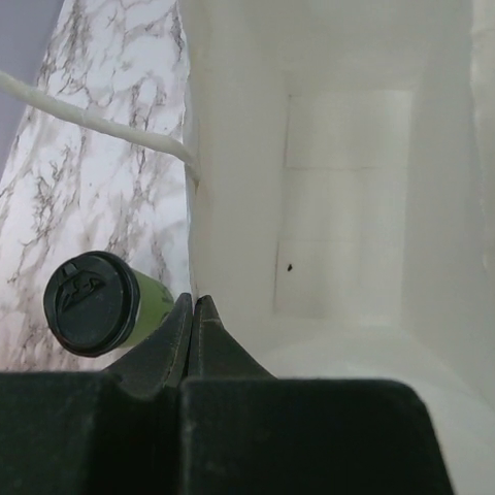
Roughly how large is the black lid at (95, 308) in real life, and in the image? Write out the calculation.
Physical size ≈ 8.5 cm
Opposite edges: (73, 258), (113, 348)
Size in the image = sqrt((113 - 73)^2 + (348 - 258)^2) = 98 px
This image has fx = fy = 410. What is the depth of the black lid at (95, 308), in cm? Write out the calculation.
Depth = focal length * physical size / size in the image = 410 * 8.5 / 98 = 35.6 cm
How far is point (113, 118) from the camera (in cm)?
52.5
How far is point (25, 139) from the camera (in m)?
0.582
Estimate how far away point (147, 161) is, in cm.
48.9
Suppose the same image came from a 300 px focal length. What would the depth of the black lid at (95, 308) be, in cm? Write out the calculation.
Depth = focal length * physical size / size in the image = 300 * 8.5 / 98 = 26.0 cm
